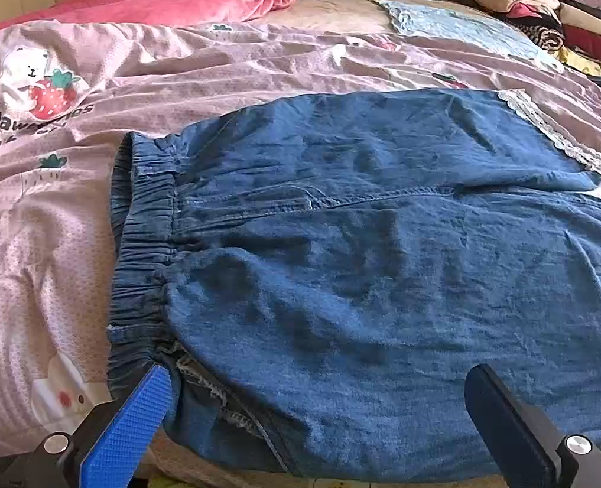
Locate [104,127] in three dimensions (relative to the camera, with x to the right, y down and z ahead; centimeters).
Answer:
(-20.9, -12.6, 33.3)

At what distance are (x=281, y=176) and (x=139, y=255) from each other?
0.12 m

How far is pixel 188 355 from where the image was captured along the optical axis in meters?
0.16

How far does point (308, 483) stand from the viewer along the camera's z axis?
152mm

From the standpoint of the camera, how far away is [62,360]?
0.18 metres

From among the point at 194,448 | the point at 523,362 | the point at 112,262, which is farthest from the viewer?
the point at 112,262

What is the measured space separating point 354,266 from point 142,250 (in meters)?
0.13

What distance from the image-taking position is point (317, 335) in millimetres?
172

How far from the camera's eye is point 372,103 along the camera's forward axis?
358 millimetres

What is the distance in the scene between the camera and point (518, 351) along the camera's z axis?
0.567ft

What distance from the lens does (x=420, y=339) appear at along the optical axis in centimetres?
17.8

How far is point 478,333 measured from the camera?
0.18 m

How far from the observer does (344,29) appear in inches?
28.35

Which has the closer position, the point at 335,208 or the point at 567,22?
the point at 335,208

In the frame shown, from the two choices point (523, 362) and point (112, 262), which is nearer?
point (523, 362)

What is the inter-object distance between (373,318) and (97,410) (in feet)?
0.46

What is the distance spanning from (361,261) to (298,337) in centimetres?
6.2

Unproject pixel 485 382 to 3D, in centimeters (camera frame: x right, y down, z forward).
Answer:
(5.2, 3.8, 8.7)

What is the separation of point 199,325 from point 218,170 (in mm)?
124

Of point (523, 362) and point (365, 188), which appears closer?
point (523, 362)

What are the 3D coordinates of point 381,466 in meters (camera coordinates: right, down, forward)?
(0.037, 0.102, 0.142)

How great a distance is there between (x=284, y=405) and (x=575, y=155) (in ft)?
1.40

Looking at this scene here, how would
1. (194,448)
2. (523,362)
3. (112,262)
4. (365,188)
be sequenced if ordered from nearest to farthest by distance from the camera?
(194,448), (523,362), (112,262), (365,188)
